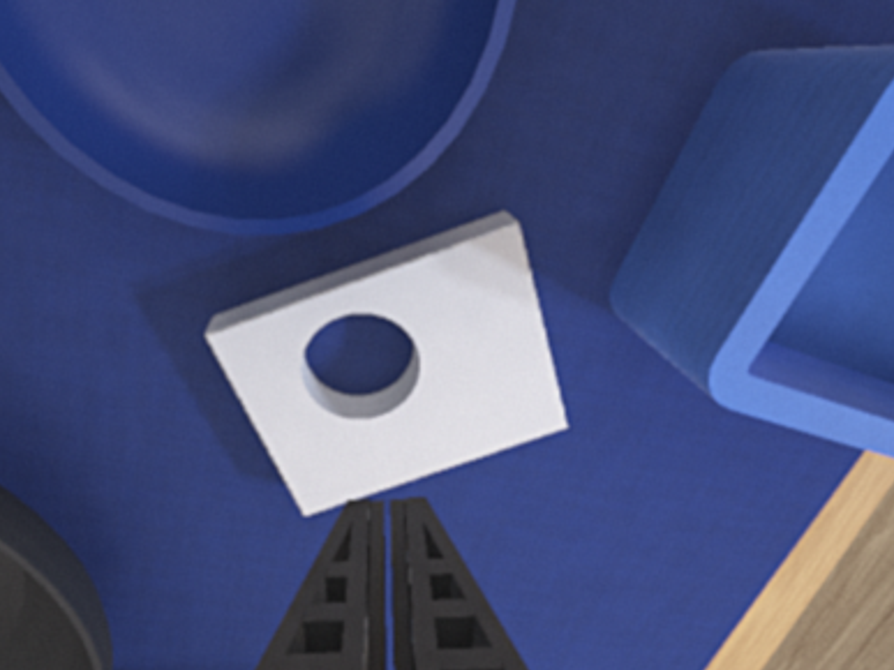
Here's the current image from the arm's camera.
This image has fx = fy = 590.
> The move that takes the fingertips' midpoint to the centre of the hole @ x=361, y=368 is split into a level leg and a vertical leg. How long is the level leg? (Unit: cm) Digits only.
0.4
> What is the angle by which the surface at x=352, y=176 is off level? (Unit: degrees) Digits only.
59
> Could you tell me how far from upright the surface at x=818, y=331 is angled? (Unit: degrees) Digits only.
90
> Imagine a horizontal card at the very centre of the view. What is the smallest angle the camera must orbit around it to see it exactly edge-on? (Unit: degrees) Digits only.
64
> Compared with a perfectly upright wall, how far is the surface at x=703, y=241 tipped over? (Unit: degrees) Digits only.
0
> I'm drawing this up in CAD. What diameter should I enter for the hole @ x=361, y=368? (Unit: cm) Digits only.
3.0
